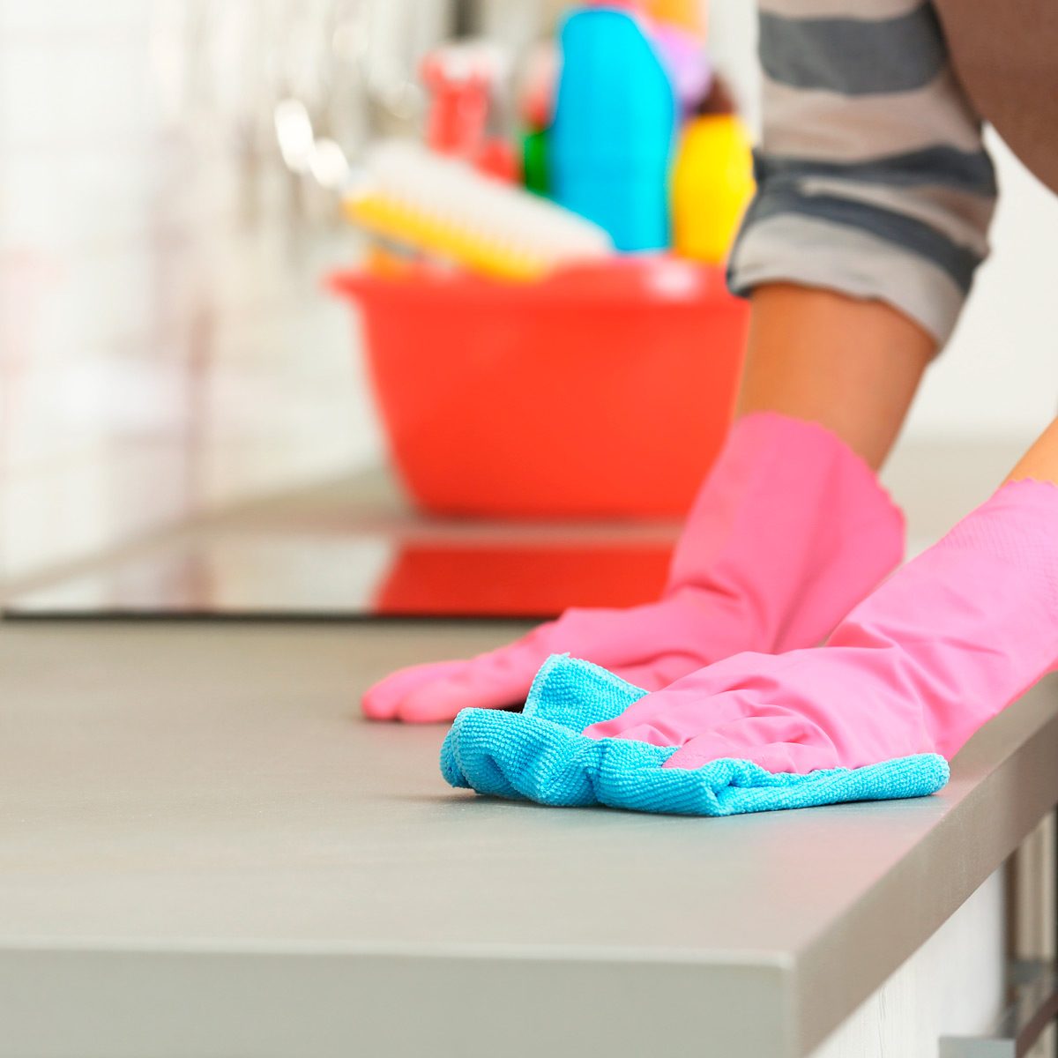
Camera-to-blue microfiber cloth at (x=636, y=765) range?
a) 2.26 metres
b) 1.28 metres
b)
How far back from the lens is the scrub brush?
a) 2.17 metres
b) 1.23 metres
a)
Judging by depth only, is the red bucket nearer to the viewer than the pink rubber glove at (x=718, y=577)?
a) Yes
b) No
b)
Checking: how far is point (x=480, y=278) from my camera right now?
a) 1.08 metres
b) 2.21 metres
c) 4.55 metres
b)
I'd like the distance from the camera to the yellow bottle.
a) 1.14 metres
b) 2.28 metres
b)
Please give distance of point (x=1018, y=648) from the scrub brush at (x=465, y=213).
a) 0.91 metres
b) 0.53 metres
a)
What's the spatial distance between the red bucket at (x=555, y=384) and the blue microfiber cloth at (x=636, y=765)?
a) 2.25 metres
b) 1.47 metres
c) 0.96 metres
c)
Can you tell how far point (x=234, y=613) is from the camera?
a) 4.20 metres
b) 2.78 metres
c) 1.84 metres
c)
